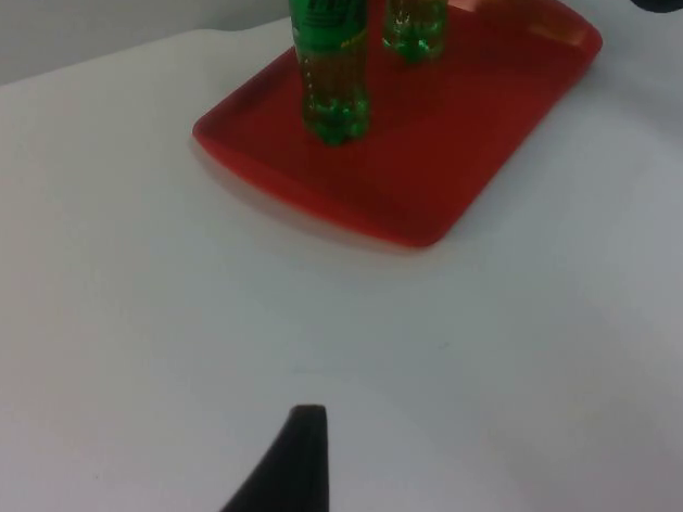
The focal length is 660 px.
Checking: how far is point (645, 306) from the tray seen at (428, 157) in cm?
21 centimeters.
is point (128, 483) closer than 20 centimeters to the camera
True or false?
False.
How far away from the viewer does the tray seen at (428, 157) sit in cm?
58 centimeters.
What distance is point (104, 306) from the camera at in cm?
49 centimeters.
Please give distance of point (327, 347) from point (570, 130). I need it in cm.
31 centimeters.
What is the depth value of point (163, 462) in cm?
41 centimeters.
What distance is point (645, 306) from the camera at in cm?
48 centimeters.
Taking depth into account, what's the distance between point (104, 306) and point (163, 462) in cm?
14 centimeters.
